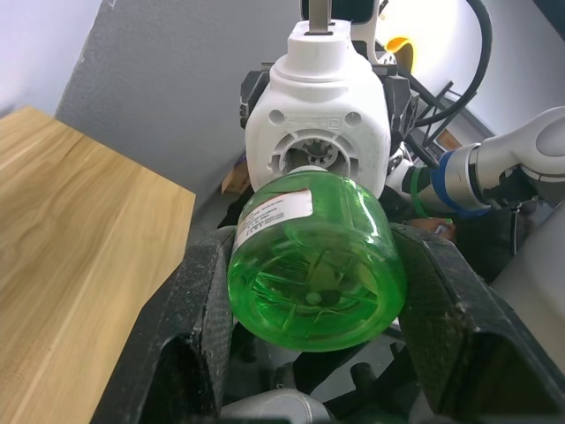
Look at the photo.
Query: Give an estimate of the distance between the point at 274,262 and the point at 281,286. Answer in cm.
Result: approx. 0.8 centimeters
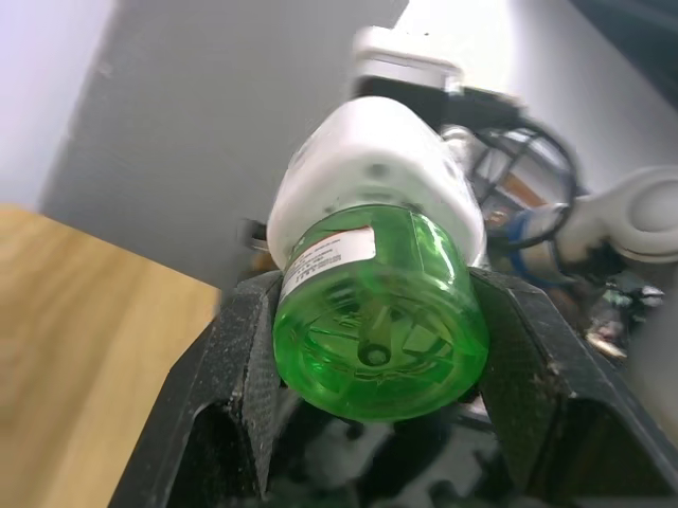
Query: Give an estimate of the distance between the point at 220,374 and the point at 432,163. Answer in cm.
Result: approx. 6.9 centimeters
